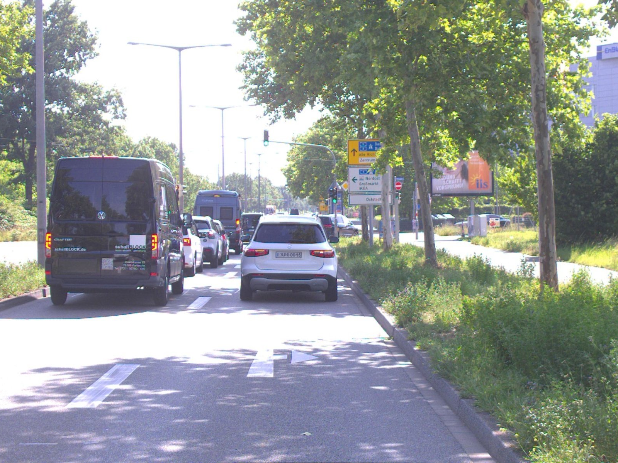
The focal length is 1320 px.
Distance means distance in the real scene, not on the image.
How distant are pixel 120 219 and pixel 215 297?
3946 millimetres

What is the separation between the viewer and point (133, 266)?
2188 cm

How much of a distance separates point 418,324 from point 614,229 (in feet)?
110

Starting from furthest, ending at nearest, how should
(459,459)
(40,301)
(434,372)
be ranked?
(40,301)
(434,372)
(459,459)

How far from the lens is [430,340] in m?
14.5

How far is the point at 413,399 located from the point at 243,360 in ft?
10.9

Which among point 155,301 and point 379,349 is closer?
point 379,349

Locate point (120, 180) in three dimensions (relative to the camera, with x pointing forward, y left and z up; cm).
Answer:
(2186, 311, 83)

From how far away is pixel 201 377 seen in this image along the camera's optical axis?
12831 millimetres

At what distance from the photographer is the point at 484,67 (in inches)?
1156

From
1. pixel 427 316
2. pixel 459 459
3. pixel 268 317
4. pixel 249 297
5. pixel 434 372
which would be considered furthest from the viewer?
pixel 249 297

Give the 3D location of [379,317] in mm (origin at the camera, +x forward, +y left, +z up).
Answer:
(21101, -1130, -1363)

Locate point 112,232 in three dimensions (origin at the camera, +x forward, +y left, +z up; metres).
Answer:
(21.77, 3.24, -0.02)

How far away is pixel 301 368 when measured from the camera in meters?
13.8

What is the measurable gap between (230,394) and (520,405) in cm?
327

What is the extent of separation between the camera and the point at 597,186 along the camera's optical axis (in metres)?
49.0

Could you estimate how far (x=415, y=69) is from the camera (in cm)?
3039

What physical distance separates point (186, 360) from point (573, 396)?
6.46 meters

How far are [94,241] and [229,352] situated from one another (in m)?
7.17

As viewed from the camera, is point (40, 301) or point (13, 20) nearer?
point (40, 301)

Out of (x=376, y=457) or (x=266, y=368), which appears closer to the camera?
(x=376, y=457)

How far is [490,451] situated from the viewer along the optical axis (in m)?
8.75

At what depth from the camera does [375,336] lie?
1759 cm
